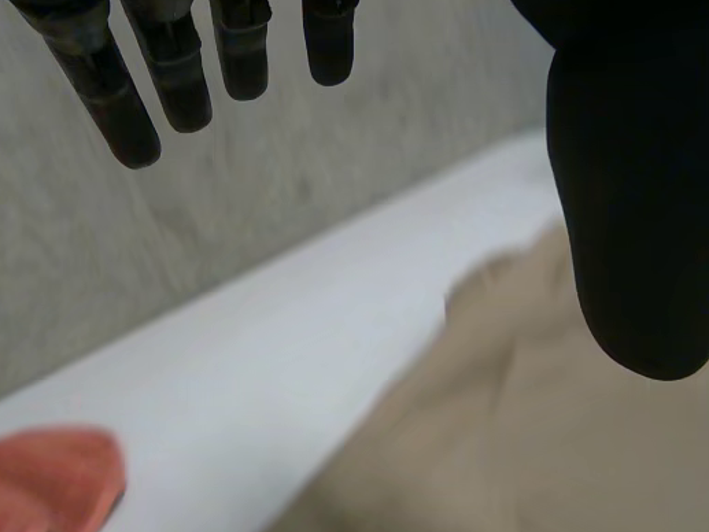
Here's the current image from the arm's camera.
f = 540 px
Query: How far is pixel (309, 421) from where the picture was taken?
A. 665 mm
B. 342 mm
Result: B.
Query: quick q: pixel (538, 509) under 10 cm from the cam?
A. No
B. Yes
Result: A.
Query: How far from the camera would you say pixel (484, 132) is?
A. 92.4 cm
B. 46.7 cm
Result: A.
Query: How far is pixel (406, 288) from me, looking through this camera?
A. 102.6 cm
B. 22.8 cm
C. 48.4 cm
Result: C.
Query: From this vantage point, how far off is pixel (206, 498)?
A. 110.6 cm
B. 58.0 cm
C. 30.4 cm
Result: C.
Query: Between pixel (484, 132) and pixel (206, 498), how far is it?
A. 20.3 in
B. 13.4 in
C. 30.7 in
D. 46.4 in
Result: C.
